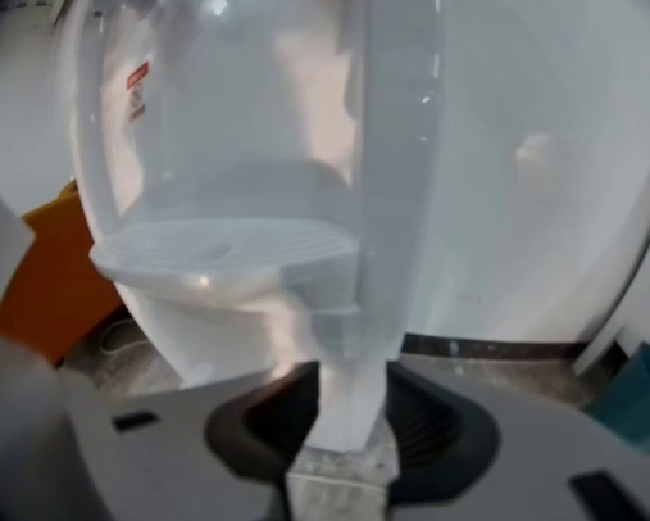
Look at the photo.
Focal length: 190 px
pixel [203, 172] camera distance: 10.9 cm
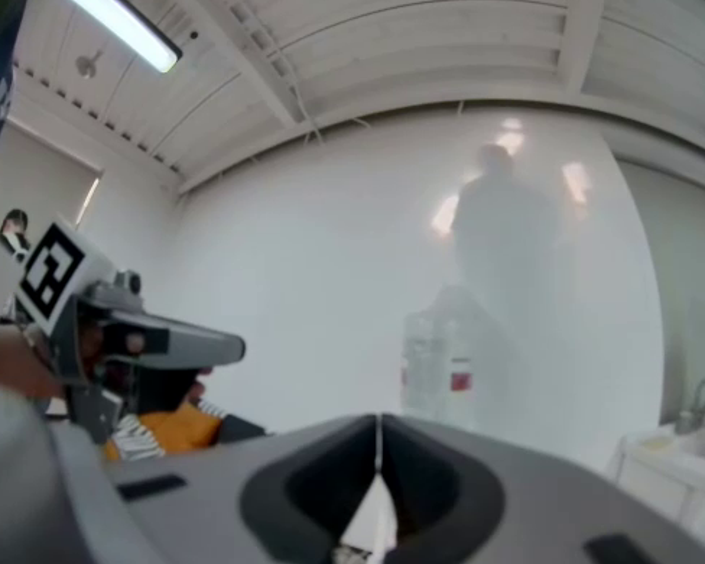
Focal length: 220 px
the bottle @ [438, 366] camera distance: 58.7 cm
